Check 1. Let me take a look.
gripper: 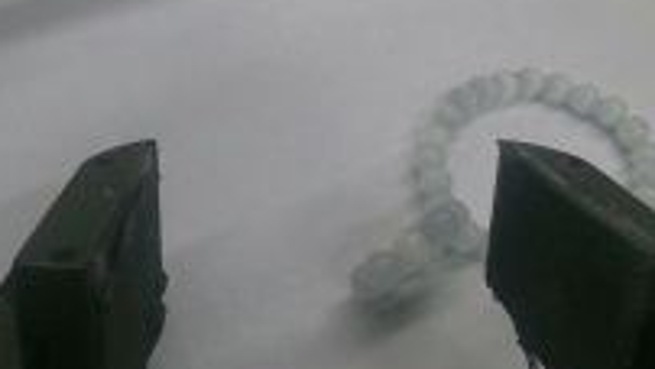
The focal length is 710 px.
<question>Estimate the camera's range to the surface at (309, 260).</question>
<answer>The surface at (309, 260) appears at a camera distance of 12.0 cm.</answer>
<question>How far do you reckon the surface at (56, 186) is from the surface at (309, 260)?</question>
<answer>The real-world distance between the surface at (56, 186) and the surface at (309, 260) is approximately 4.5 cm.</answer>
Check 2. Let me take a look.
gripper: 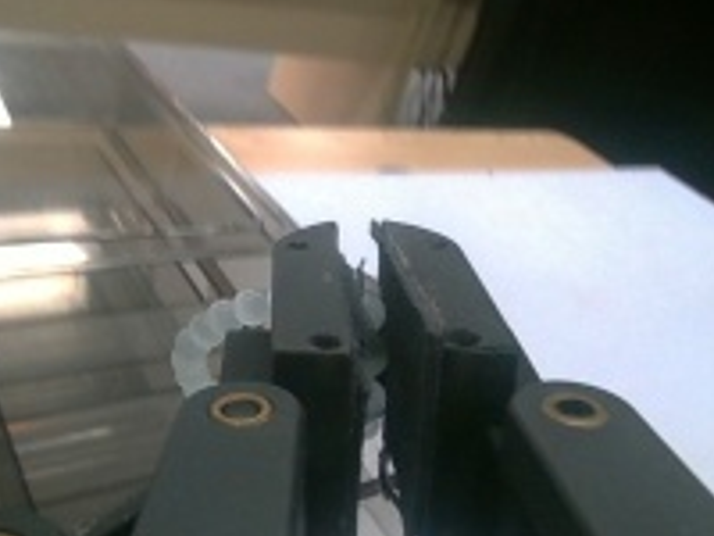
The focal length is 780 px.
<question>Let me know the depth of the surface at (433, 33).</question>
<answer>The camera sees the surface at (433, 33) at a depth of 181.5 cm.</answer>
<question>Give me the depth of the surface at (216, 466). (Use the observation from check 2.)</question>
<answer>From the look of it, the surface at (216, 466) is 6.4 cm from the camera.</answer>
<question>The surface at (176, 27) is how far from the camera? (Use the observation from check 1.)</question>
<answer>The depth of the surface at (176, 27) is 14.4 cm.</answer>
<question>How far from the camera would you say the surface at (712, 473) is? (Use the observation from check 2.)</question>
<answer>The surface at (712, 473) sits 34.8 cm from the camera.</answer>
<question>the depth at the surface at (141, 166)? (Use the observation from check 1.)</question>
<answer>Measured from the camera, the surface at (141, 166) is 8.8 cm away.</answer>
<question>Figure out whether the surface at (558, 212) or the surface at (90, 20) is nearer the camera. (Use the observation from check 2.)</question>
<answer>Of the surface at (90, 20) and the surface at (558, 212), the one in front from the camera's view is the surface at (558, 212).</answer>
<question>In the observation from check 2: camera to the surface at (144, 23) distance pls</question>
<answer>The surface at (144, 23) sits 153.8 cm from the camera.</answer>
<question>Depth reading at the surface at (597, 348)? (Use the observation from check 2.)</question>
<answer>Looking through the camera, the surface at (597, 348) is about 40.2 cm away.</answer>
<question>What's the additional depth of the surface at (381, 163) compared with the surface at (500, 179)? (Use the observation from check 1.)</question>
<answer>From the camera, the surface at (381, 163) is more distant than the surface at (500, 179) by 3.7 cm.</answer>
